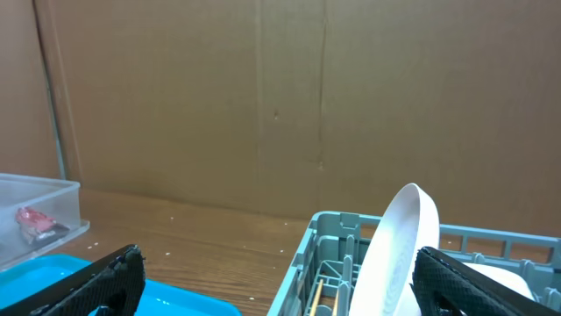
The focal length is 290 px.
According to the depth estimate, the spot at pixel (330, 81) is 58.4 cm from the camera.
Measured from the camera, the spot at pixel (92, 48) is 77.7 cm away.
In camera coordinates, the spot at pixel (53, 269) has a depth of 47.8 cm.
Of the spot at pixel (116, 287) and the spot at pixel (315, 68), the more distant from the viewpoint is the spot at pixel (315, 68).
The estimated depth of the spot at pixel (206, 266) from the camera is 49.5 cm.
